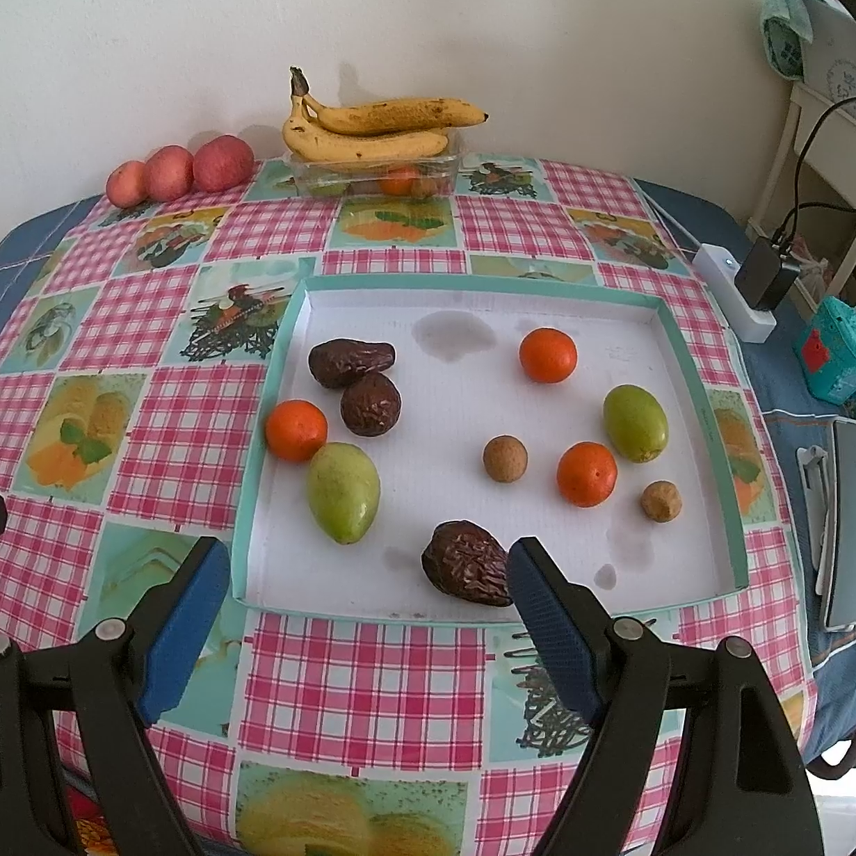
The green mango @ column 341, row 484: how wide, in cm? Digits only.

4

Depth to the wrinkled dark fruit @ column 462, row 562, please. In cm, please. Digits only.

19

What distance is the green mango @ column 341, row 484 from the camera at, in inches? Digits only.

8

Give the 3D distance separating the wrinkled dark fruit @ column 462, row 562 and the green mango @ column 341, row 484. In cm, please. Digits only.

7

